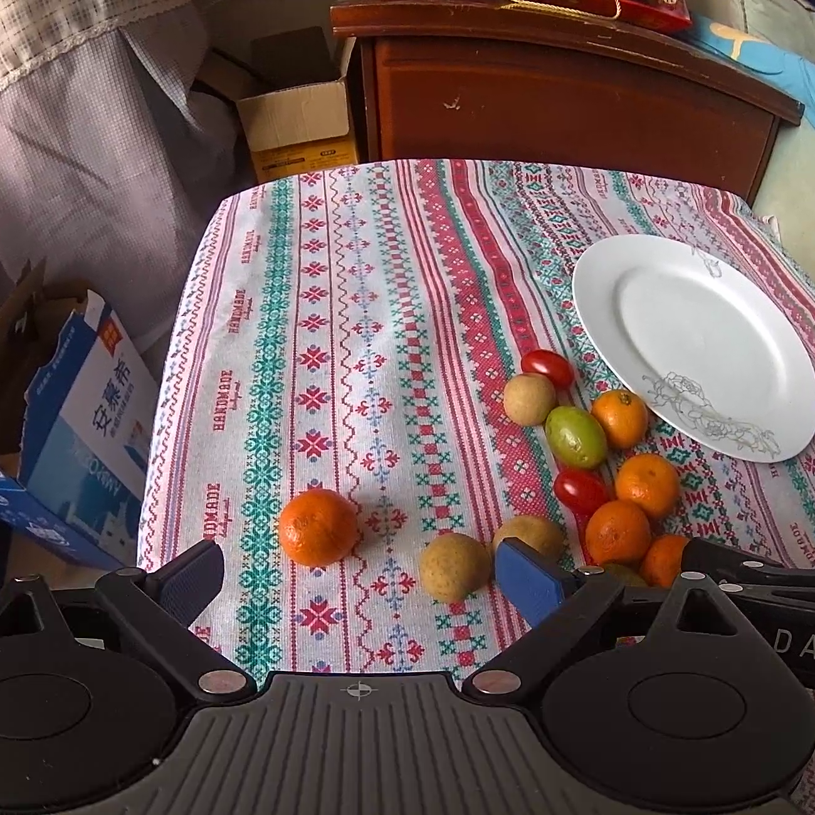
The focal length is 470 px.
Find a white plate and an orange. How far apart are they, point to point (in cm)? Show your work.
White plate: at (689, 335), depth ≈ 25.3 cm
Orange: at (316, 527), depth ≈ 18.0 cm
Offset across the image ≈ 25.8 cm
Depth offset = 25.3 - 18.0 = 7.3 cm
Total distance = √(offset across the image² + depth offset²) = √(25.8² + 7.3²) = 26.8 cm
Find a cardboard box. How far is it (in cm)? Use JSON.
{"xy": [298, 128], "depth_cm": 44.7}
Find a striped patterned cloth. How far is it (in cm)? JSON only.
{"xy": [361, 312], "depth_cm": 27.9}
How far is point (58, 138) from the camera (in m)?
0.328
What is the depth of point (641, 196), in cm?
35.1
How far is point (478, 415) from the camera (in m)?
0.233
